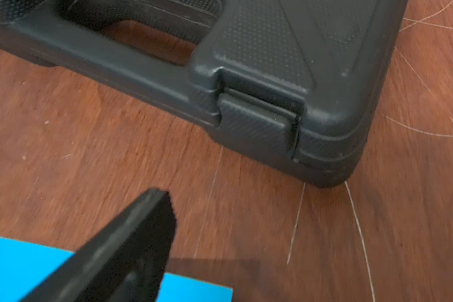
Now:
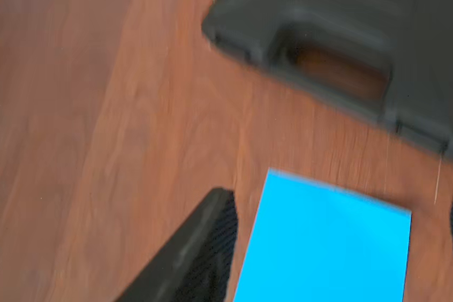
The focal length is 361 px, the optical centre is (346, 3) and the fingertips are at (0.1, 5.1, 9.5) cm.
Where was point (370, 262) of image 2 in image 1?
out of view
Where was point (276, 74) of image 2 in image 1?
[20, 34]
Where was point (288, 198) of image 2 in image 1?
out of view
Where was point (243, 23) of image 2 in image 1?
out of view
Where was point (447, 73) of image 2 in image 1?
[311, 10]
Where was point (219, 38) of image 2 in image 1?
out of view
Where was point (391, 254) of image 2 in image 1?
out of view
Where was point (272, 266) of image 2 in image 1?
out of view
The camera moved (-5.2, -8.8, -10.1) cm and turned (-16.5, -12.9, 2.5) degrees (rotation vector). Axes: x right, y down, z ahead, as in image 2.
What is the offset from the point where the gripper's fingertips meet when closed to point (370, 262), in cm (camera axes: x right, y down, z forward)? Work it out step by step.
Same point in image 1: out of view, so can't triangulate
Depth by eye ≈ 26.4 cm
Right of the camera ≈ 1.8 cm
Down from the camera ≈ 17.7 cm
Offset = (right, down, depth) - fingertips = (1.8, 17.7, 26.4) - (0.1, 5.1, 9.5) = (1.7, 12.6, 16.9) cm
Would the fingertips close on that exact spot? no
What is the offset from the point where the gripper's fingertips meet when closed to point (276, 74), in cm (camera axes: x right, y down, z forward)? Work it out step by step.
Same point in image 1: (20, 34)
Lens distortion: small
Corrected for the turn = (20, 34) rotated by (16.5, 12.9, -2.5) degrees = (141, -57)
Disparity in x = 141 - 276 = -135 px
Pixels from centre = 141 - 346 = -205 px
Depth = (focal length × move right - pixels from centre × move ahead) / disparity = (361 × (-5.2) - (-205) × (-10.1)) / (-135) = (-1877.2 - 2070.5) / (-135) = -3947.7 / (-135) = 29.2 cm
Right of the camera ≈ -5.7 cm
Down from the camera ≈ 5.4 cm
Offset = (right, down, depth) - fingertips = (-5.7, 5.4, 29.2) - (0.1, 5.1, 9.5) = (-5.8, 0.3, 19.7) cm
Would the fingertips close on that exact spot? no
